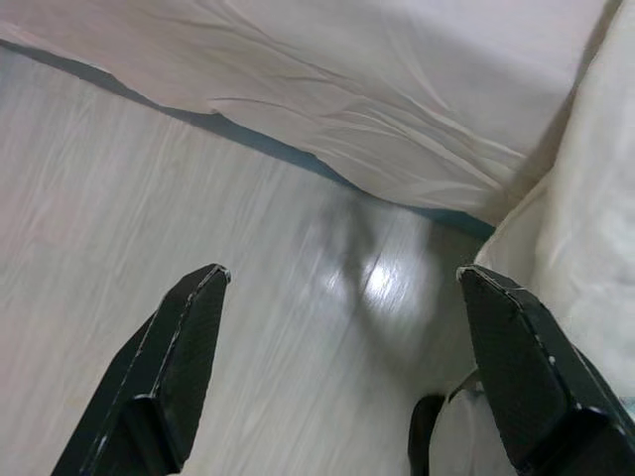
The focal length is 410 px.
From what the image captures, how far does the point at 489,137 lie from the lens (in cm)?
30.2

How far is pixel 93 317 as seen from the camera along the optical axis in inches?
26.26

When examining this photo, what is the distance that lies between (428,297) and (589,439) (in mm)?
551

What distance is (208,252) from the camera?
0.659 meters

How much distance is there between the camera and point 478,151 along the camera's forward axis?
32.4cm

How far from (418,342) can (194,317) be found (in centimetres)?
57.4

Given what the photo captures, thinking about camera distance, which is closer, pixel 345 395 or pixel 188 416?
pixel 188 416

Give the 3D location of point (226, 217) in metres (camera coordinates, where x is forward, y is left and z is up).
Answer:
(0.665, 0.154, 0.032)

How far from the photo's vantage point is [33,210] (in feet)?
2.332

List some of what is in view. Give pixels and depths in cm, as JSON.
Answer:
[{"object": "pale floor", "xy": [199, 199], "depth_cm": 67.6}]

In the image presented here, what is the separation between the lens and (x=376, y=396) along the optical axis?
0.611 meters

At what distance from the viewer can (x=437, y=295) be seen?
23.73 inches

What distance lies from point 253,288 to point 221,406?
195mm

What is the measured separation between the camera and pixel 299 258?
633 mm

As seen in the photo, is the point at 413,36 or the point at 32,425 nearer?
the point at 413,36

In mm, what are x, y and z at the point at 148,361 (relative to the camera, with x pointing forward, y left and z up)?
(72, 31, -22)

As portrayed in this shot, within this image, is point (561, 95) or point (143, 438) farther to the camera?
point (561, 95)

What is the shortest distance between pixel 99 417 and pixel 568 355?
0.082m
